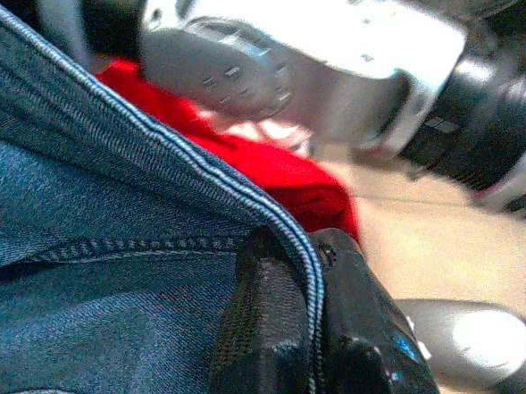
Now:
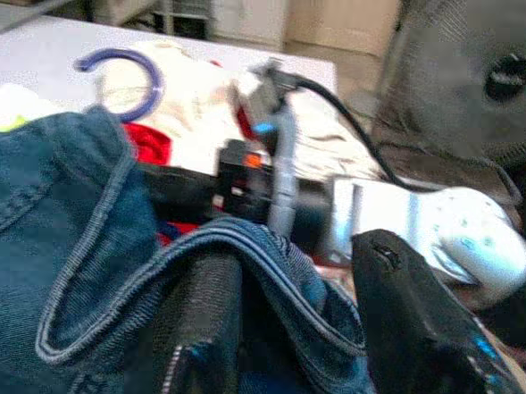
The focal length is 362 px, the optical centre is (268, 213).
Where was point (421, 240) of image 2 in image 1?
[424, 24]
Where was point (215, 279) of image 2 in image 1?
on the gripper
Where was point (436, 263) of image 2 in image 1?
[446, 61]
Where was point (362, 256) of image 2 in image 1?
on the gripper
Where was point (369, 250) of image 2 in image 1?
on the gripper
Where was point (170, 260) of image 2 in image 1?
on the gripper
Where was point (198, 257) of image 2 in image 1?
on the gripper
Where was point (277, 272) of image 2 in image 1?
moved
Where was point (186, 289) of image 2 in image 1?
on the gripper
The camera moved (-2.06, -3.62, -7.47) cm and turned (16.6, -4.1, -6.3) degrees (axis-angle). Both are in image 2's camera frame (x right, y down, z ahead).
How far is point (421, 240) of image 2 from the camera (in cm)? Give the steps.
Match in image 1: (424, 24)
Lens distortion: small
With the camera's turn undone = (424, 24) rotated by (-16.6, 4.1, 6.3) degrees = (453, 156)
Parallax in y = 156 - 240 = -84 px
Pixels from centre = 156 - 213 = -57 px
Depth = (focal length · move down - pixels from centre · move ahead) / parallax = (362 · (-3.62) - (-57) · (-7.47)) / (-84) = (-1310.44 - 425.79) / (-84) = -1736.23 / (-84) = 20.7 cm
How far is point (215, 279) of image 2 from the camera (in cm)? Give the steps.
Match in image 1: it moves with the camera, so can't triangulate
Depth ≈ 7.5 cm
